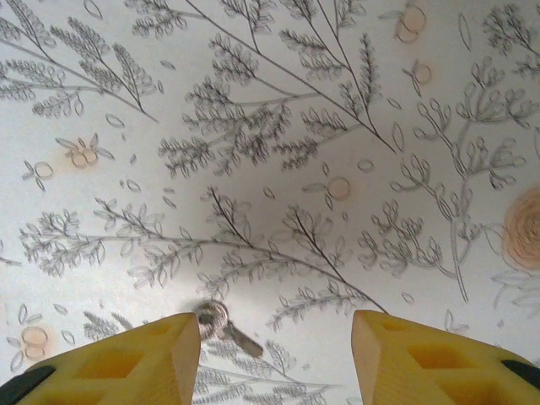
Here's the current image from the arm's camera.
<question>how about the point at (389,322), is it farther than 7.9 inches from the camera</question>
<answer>no</answer>
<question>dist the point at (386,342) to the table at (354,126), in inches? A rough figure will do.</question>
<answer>approximately 3 inches</answer>
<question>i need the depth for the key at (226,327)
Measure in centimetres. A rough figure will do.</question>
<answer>approximately 13 centimetres</answer>
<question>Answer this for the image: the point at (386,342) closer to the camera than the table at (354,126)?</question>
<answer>yes</answer>
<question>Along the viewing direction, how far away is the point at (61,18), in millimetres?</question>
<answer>approximately 109 millimetres</answer>
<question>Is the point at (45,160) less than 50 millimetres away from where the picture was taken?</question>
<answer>no</answer>
